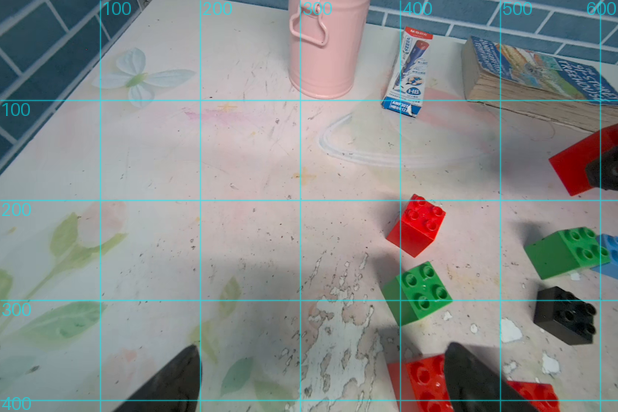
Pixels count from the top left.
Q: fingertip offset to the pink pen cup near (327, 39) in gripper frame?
right 0.2 inches, up 4.7 inches and forward 10.1 inches
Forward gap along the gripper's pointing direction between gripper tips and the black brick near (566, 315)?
approximately 3.3 inches
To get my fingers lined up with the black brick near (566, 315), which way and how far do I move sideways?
right 8.0 inches
